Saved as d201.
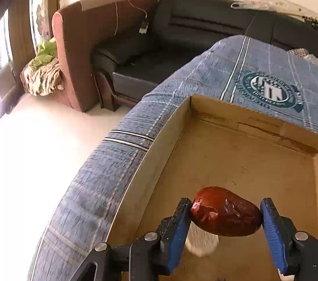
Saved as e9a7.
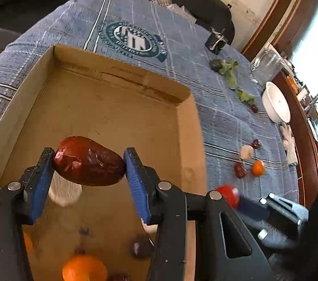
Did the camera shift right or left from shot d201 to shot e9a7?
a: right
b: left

a

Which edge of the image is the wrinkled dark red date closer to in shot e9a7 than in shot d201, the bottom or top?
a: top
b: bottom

a

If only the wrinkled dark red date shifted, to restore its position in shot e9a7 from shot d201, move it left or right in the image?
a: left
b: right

a

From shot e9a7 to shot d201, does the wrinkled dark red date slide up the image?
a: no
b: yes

a

